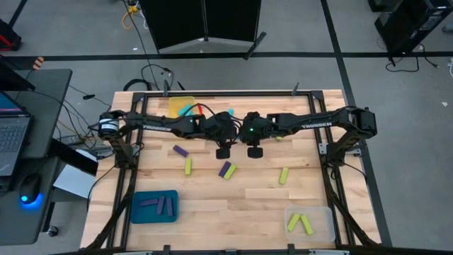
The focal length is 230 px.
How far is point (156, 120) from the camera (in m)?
0.72
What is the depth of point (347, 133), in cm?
79.4
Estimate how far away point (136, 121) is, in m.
0.68
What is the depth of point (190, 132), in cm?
75.4
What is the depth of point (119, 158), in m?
0.89
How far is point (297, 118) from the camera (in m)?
0.75
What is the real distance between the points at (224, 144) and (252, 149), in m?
0.11
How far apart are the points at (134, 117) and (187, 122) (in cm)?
17.0
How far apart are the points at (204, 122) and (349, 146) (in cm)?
53.3
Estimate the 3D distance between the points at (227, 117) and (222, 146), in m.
0.12
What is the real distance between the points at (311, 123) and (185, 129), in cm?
40.8
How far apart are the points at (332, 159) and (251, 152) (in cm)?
33.4
